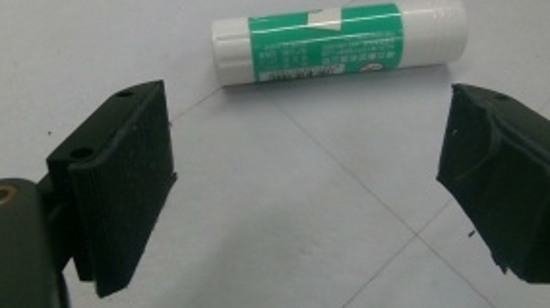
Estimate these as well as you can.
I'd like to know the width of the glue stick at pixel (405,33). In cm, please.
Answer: Probably around 2.5 cm.
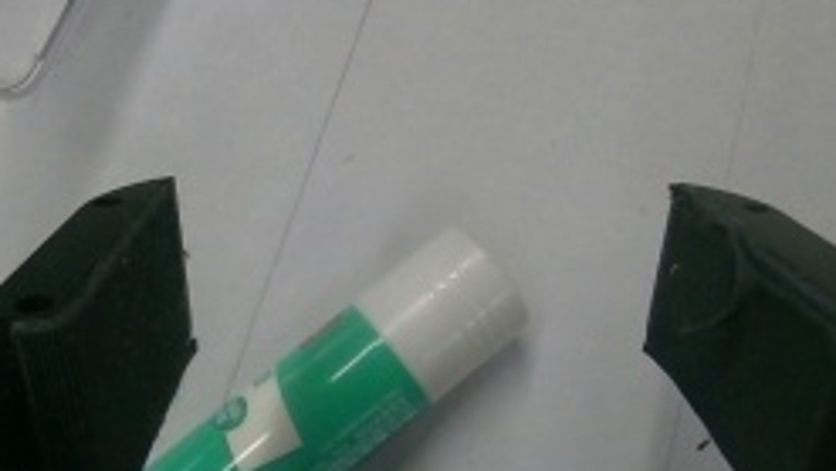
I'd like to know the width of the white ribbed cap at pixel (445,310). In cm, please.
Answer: Probably around 2.5 cm.
